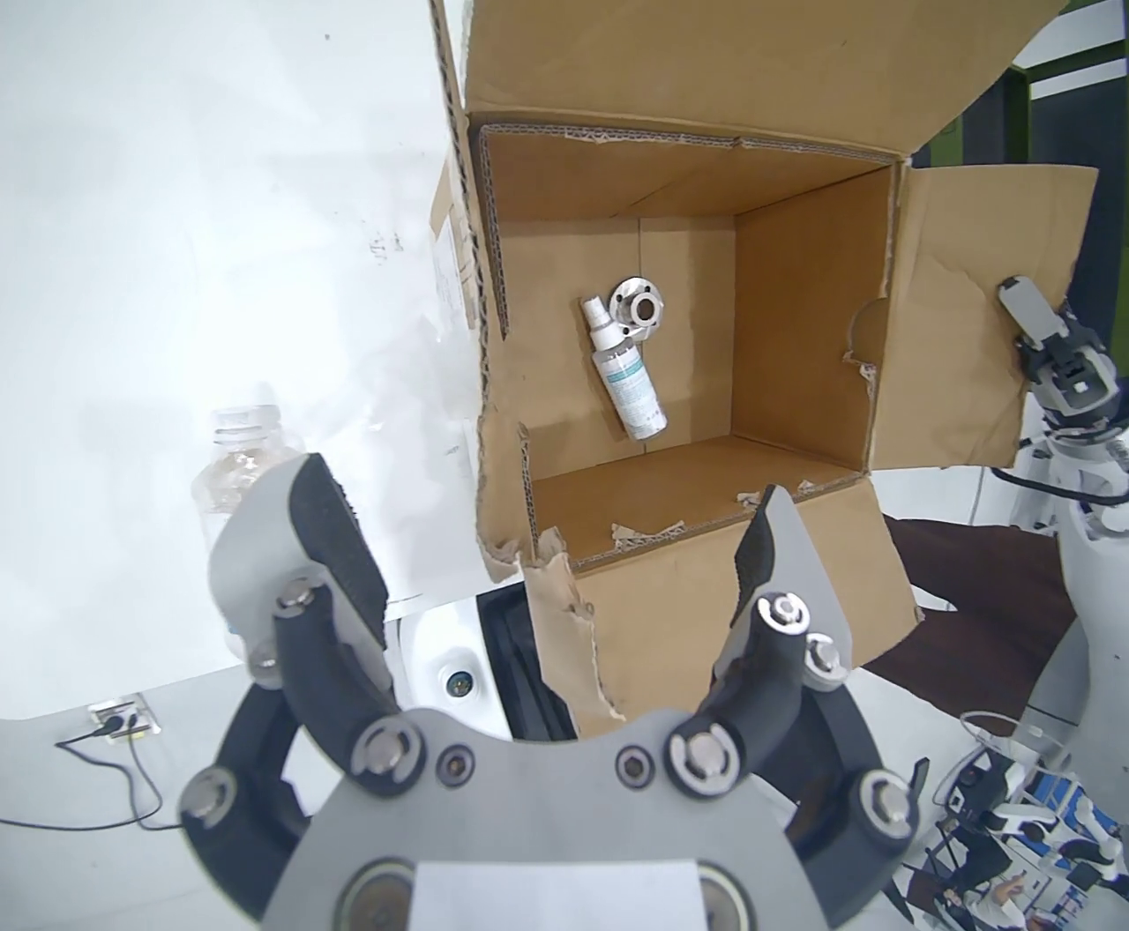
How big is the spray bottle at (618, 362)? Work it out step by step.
Actual size ≈ 12.9 cm
Opposite edges: (589, 298), (653, 436)
Apparent size = √((653 − 589)² + (436 − 298)²) = 152 px
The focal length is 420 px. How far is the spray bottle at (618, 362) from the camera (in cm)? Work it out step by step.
Distance = focal length × actual size / apparent size = 420 × 12.9 / 152 = 35.6 cm
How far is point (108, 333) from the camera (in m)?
0.26
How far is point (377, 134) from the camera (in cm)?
29.4
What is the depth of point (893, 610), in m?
0.32
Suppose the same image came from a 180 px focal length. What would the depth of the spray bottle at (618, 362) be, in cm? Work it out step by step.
Distance = focal length × actual size / apparent size = 180 × 12.9 / 152 = 15.3 cm
